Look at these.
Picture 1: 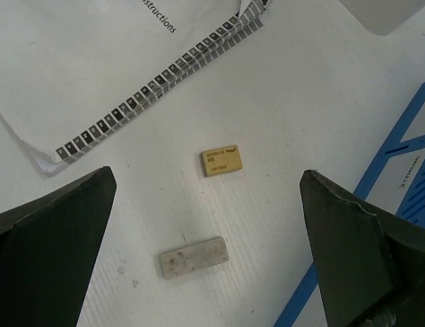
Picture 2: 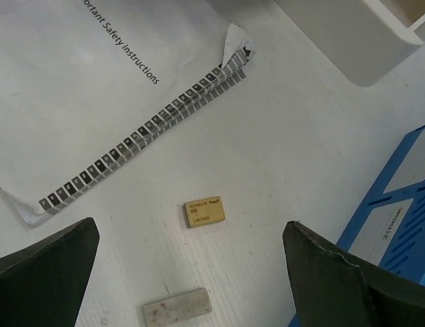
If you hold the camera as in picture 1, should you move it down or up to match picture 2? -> up
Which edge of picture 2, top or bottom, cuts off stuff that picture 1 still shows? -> bottom
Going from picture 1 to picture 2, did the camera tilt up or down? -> up
